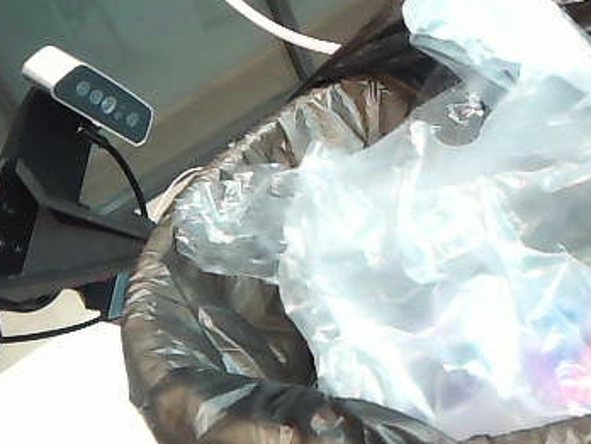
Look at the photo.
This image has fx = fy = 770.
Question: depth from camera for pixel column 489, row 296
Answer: ~202 mm

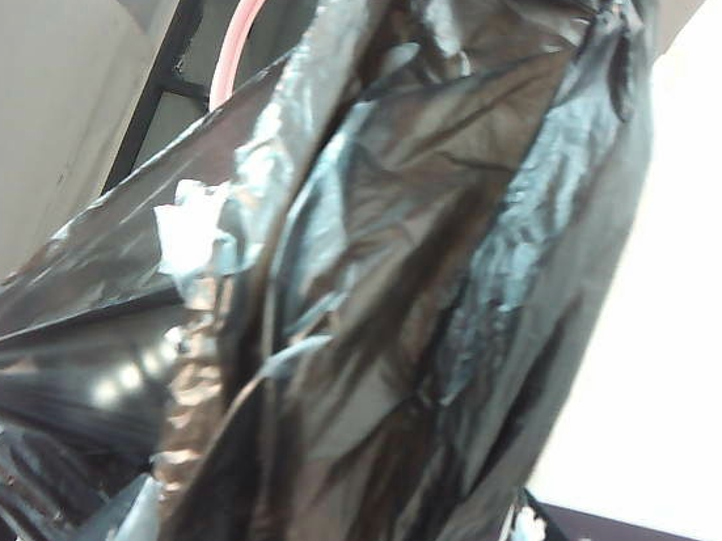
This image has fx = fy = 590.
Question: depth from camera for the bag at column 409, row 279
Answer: ~123 mm

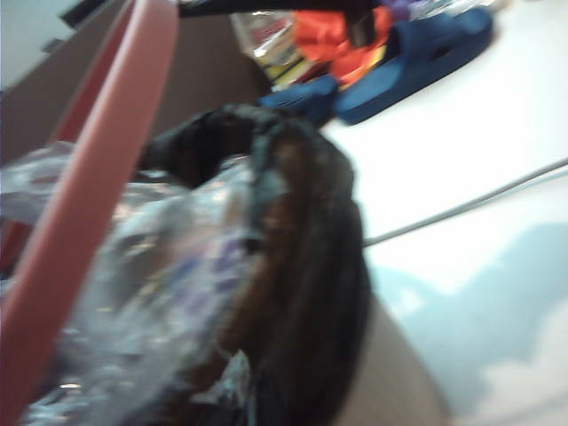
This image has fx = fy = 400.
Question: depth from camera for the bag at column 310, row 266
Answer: ~147 mm

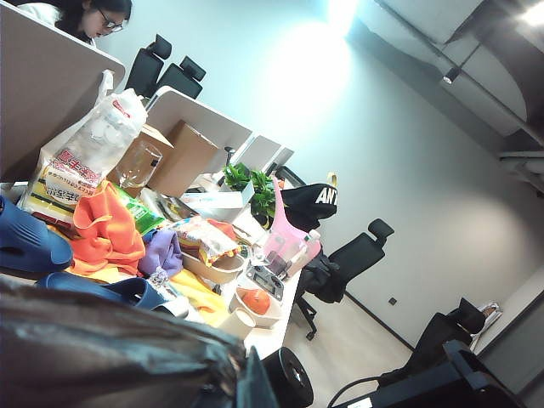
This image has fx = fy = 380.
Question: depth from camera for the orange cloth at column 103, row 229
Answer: ~767 mm

